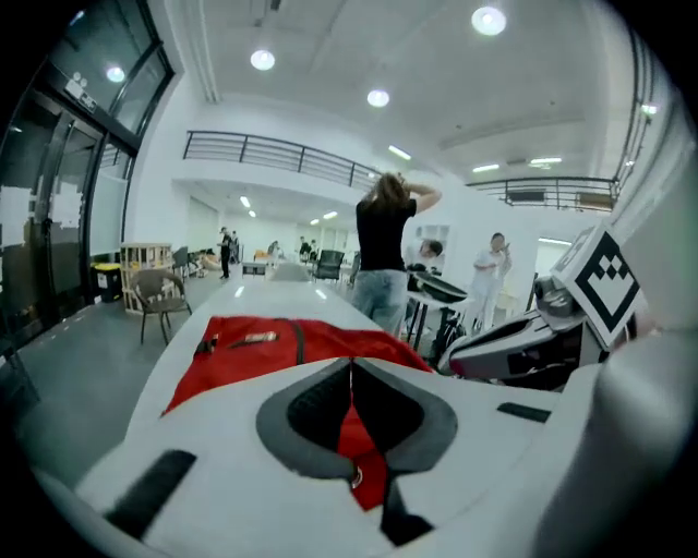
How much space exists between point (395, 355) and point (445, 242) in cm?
366.6

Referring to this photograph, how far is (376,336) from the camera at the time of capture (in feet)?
1.346

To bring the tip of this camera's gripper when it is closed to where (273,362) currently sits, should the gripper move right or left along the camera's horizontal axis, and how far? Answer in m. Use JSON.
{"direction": "left", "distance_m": 0.098}

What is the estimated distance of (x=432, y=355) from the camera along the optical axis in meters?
1.713

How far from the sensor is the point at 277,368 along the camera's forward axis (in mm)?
164

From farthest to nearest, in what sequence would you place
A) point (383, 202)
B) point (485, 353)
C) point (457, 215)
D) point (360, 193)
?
point (360, 193)
point (457, 215)
point (383, 202)
point (485, 353)

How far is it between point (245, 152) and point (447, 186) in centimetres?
497.1

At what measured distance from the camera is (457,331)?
1.588 metres

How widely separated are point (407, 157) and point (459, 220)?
12.169ft

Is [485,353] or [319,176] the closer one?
[485,353]

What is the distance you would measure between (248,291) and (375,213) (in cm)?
83.1

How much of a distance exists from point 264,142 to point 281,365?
16.897 feet

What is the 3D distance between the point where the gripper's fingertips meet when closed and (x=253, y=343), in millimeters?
171

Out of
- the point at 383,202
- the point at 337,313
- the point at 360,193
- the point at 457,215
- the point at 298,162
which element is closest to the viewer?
the point at 337,313

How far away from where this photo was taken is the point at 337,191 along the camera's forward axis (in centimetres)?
423.6

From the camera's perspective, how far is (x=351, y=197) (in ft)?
14.585

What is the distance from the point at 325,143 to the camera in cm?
387.6

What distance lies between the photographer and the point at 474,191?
2733 millimetres

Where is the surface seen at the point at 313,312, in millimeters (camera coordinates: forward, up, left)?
(670, -141, 149)

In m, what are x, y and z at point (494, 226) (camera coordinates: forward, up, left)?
(2.474, 1.008, -2.783)

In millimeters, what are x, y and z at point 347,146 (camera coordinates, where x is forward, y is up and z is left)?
(4163, 3968, 57)

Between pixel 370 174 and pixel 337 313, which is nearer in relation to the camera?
pixel 337 313

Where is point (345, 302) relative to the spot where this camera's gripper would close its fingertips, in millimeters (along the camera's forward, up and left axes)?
(755, -74, 30)

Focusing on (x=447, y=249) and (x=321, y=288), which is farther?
(x=447, y=249)

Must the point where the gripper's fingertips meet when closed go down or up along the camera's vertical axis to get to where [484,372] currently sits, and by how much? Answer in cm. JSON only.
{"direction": "down", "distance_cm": 2.8}

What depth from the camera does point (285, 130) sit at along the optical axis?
3322 mm

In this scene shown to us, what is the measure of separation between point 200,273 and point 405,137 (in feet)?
26.164
